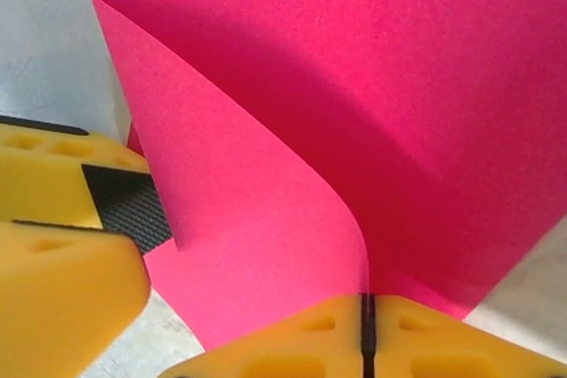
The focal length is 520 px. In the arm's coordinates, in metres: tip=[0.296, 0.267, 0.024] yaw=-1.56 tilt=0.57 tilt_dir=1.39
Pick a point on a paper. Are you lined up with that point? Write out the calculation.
Paper: at (454, 0)
Spot straight below the gripper: (401, 286)
Gap right in the image ≈ 0.009 m
Gap up in the image ≈ 0.055 m
Image right, in the arm's axes = (cos(yaw), sin(yaw)) = (cos(-1.56), sin(-1.56)) = (0.011, -1.000)
Image up, in the arm's axes = (-sin(yaw), cos(yaw)) = (1.000, 0.011)
Move = gap right * image right + gap up * image up = 0.009 * (0.011, -1.000) + 0.055 * (1.000, 0.011) = (0.055, -0.008) m
Target = tip + move = (0.296, 0.267) + (0.055, -0.008) = (0.351, 0.259) m
Distance to move = sqrt(0.055^2 + (-0.008)^2) = 0.056 m
Lined up (within 0.02 m)? 0.056 >= 0.02, so no
